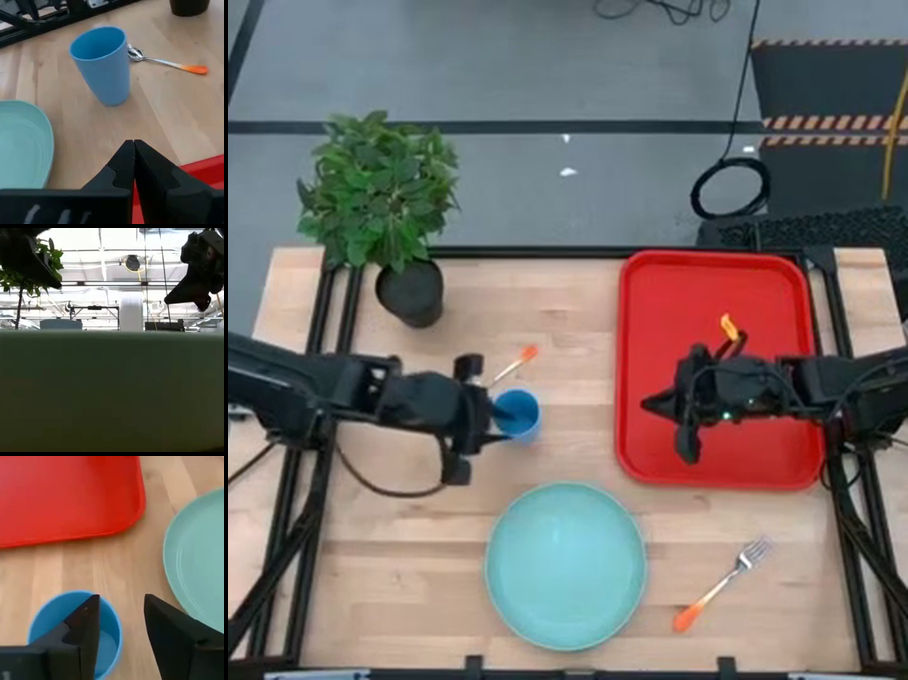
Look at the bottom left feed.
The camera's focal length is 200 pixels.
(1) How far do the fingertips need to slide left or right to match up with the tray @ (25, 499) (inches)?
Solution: left by 6.9 in
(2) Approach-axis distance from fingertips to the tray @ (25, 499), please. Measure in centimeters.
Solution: 33.0 cm
